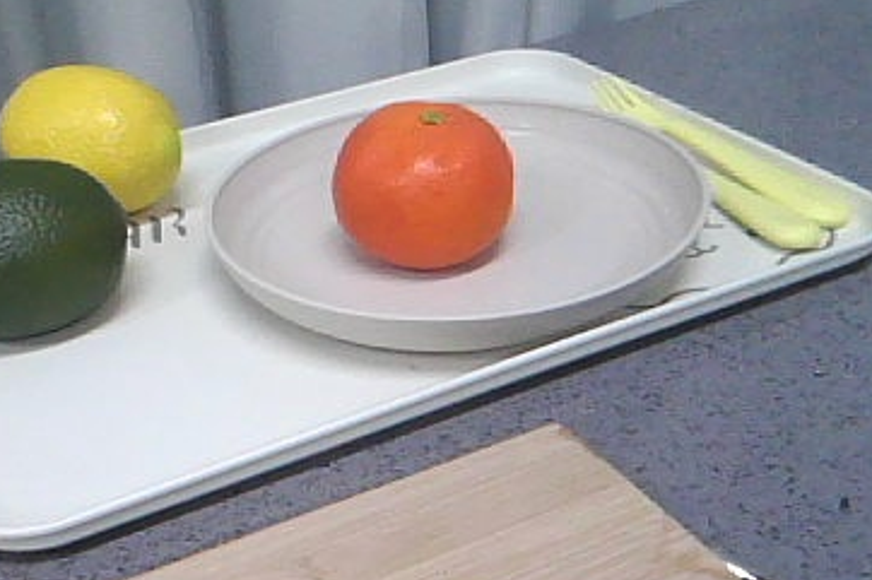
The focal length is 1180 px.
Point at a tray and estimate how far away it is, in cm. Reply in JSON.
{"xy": [59, 439], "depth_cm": 40.6}
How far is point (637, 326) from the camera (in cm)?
41.6
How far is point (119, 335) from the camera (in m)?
0.46
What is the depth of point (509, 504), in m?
0.34
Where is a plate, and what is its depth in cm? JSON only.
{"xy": [610, 215], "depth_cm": 50.7}
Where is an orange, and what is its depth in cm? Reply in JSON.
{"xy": [422, 169], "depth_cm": 43.8}
